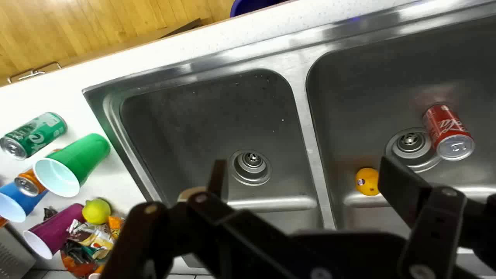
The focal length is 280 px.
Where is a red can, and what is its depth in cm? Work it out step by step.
Position in the image: (447, 130)
Endpoints: (429, 107), (463, 158)
Span in pixels = sqrt((463 - 429)^2 + (158 - 107)^2) = 61 px
Physical span ≈ 11.4 cm
Depth = focal length * physical span / span in pixels = 280 * 11.4 / 61 = 52.3 cm
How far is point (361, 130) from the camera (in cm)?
60.4
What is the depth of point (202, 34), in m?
0.440
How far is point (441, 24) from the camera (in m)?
0.364
